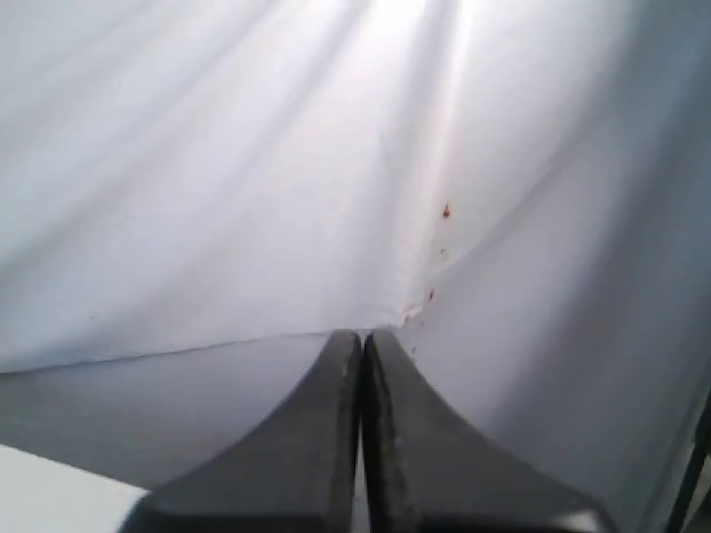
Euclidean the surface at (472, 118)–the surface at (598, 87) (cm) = 19
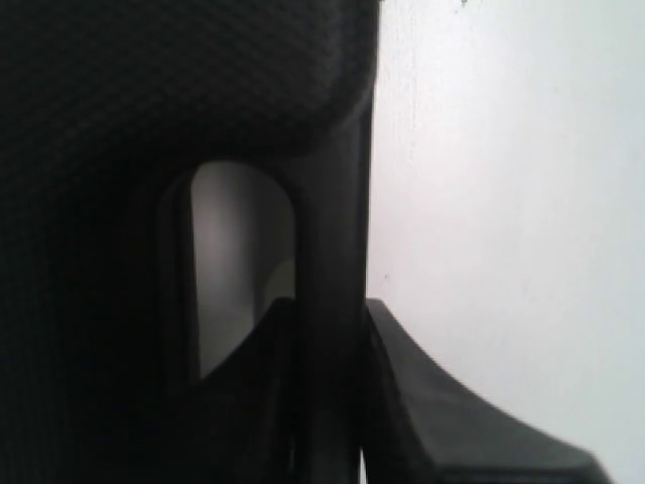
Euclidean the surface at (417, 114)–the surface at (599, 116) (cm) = 5
